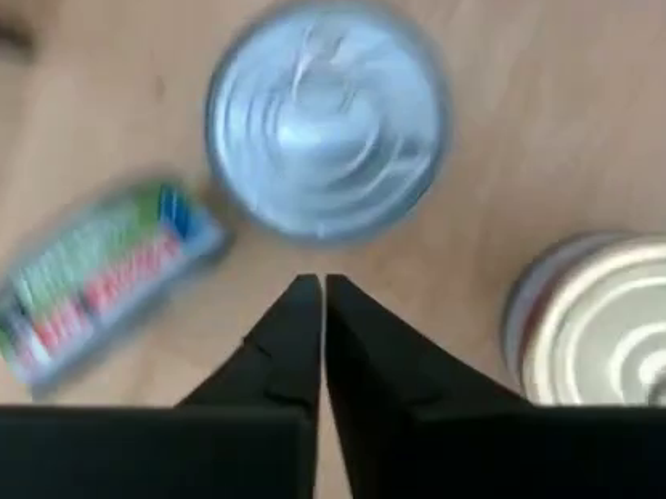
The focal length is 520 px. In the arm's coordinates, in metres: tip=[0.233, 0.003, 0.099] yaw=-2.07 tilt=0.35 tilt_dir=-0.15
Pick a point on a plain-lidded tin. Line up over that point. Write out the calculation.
Plain-lidded tin: at (329, 97)
Going straight down, the gripper lands at: (325, 255)
Offset right in the picture ~ 0.003 m
Offset up in the picture ~ 0.060 m
Picture right, in the arm's axes = (cos(yaw), sin(yaw)) = (cos(-2.07), sin(-2.07)) = (-0.479, -0.878)
Picture up, in the arm's axes = (-sin(yaw), cos(yaw)) = (0.878, -0.479)
Move = offset right * picture right + offset up * picture up = 0.003 * (-0.479, -0.878) + 0.060 * (0.878, -0.479) = (0.051, -0.031) m
New position = tip + move = (0.233, 0.003) + (0.051, -0.031) = (0.284, -0.028) m
Distance to move = sqrt(0.051**2 + (-0.031)**2) = 0.060 m
Lined up before the move (within 0.02 m)? 0.060 >= 0.02, so no
